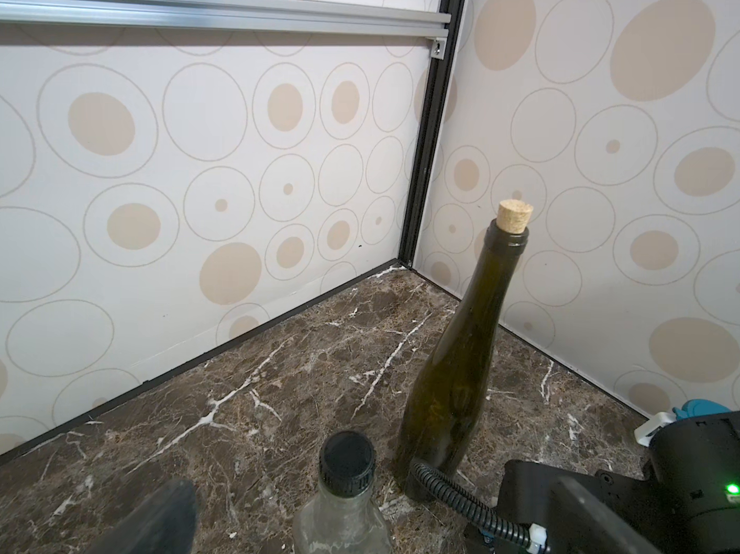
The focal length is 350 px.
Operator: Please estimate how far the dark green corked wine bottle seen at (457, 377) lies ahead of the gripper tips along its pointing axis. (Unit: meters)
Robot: Around 0.186 m
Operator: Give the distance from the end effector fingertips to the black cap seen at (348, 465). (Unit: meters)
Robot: Around 0.080 m
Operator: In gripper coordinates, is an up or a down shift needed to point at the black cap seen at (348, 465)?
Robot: Down
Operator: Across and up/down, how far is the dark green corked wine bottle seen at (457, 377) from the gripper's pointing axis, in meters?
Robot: Right by 0.079 m / down by 0.112 m
